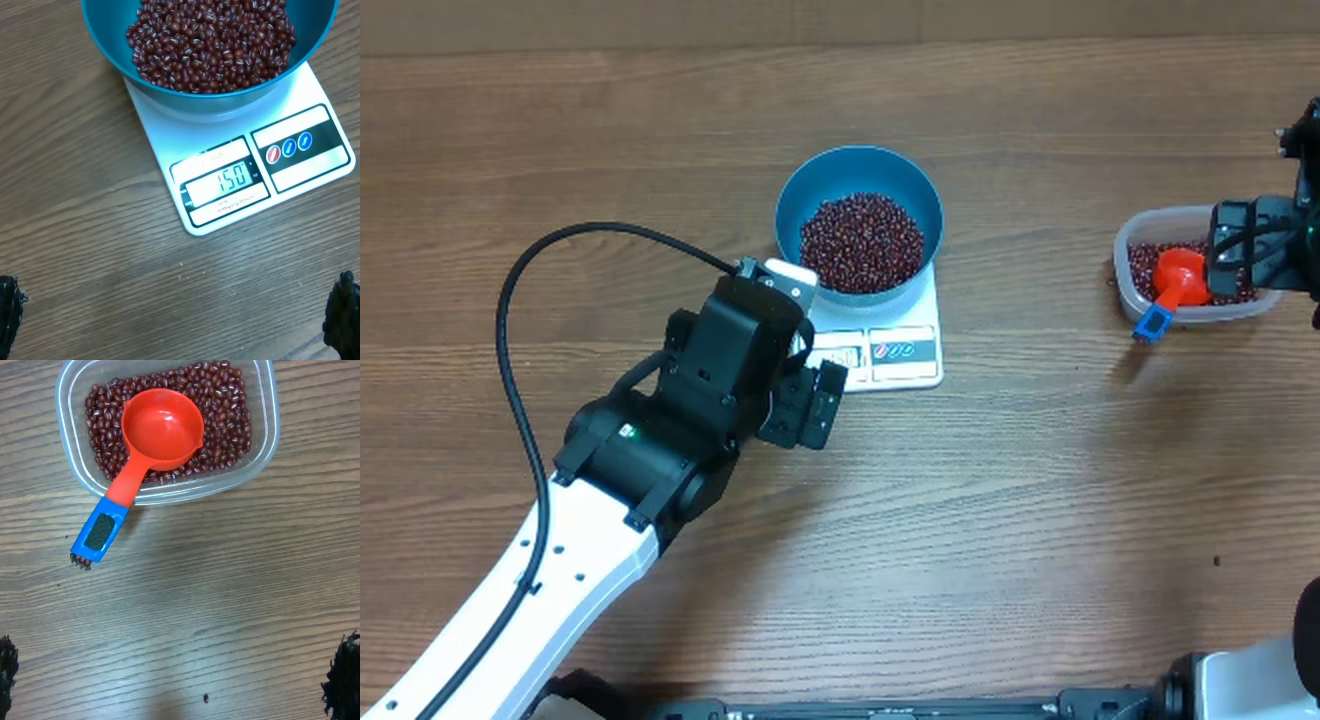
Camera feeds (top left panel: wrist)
<question>How far left or right, up or down, and forward or back must the fingertips move to reach the blue bowl located at <103, 50> (mm)?</question>
<answer>46 to the left; 56 up; 144 forward</answer>
<question>Does the white scale located at <313, 164> appear on the left or right relative to the tool tip?</question>
<answer>right</answer>
<question>In the direction the gripper is pointing, how far off is the white scale located at <313, 164> (mm)? Leave out the unit.</question>
<answer>174</answer>
